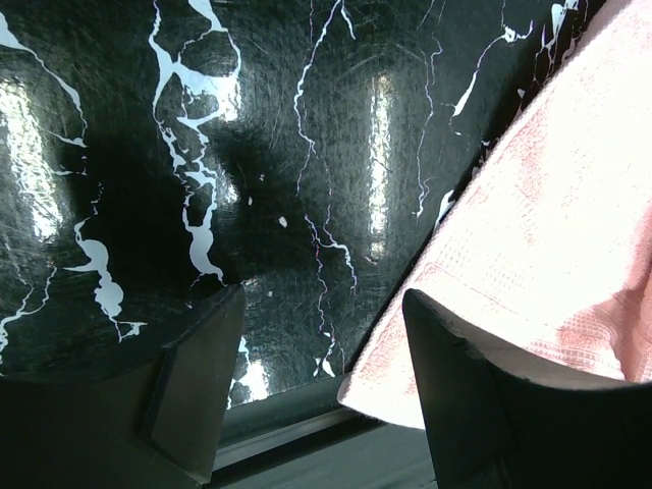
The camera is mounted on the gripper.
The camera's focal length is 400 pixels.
[request] Q: lateral offset of the towel at (540,257) from the end effector's fingertips. [inches] Answer in a sentence.
[reply] Seen from the wrist camera, the towel at (540,257) is offset from the fingertips by 4.7 in to the right.
[request] What's the z-distance of the towel at (540,257) from the camera in inches? Answer in a sentence.
[reply] From where the picture was taken, the towel at (540,257) is about 8.6 in away.
